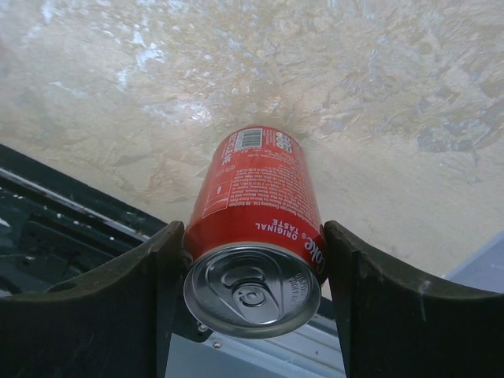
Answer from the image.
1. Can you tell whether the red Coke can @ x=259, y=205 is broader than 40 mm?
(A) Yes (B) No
(A)
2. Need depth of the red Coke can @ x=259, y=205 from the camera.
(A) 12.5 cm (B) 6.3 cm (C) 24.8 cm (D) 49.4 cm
(A)
